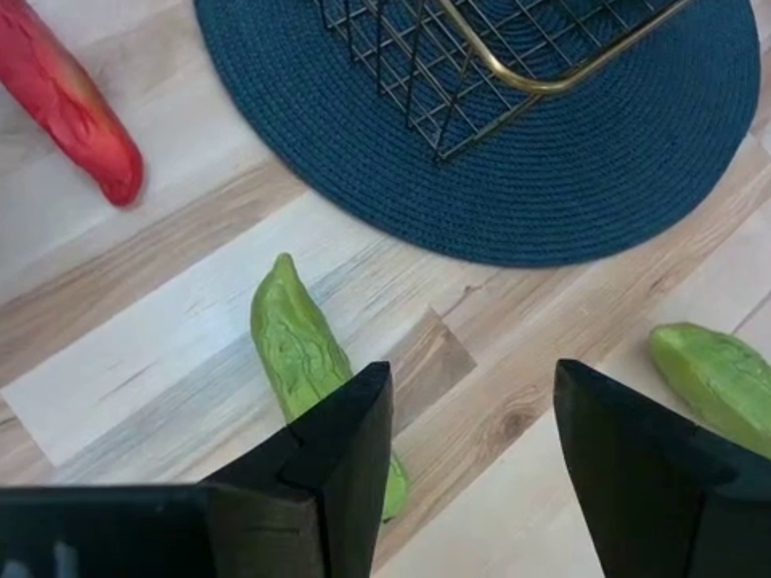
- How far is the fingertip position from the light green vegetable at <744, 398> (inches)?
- 9.0 in
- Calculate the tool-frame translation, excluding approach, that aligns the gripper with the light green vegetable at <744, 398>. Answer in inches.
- 6.2 in to the right, 3.5 in down
